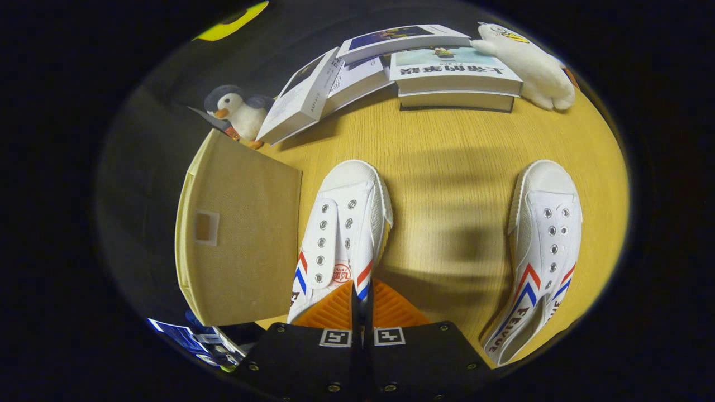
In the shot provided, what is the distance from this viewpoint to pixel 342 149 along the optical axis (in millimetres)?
266

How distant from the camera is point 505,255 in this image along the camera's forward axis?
0.144 meters

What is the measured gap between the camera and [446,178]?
0.188 metres

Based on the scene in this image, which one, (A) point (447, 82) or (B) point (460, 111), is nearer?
(A) point (447, 82)

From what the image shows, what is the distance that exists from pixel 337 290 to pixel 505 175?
0.681 ft

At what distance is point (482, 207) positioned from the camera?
0.164 meters

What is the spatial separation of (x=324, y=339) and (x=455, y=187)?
192mm

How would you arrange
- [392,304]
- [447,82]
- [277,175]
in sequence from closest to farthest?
[392,304] < [447,82] < [277,175]

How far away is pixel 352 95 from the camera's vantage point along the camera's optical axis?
22.4 centimetres

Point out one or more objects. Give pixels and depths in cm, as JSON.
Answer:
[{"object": "tabletop", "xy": [447, 151], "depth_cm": 19.1}, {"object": "closed storage box", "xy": [240, 234], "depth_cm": 17.6}]

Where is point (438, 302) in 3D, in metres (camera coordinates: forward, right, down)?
(0.169, 0.083, 0.121)

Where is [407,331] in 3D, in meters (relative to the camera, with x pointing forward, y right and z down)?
(0.064, 0.019, 0.065)

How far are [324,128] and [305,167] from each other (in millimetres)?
88

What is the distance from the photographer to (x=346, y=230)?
0.482ft

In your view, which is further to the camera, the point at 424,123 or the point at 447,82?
the point at 424,123

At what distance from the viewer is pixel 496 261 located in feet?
0.484

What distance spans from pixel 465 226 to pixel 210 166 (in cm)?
28.6

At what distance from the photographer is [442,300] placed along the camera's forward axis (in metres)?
0.167
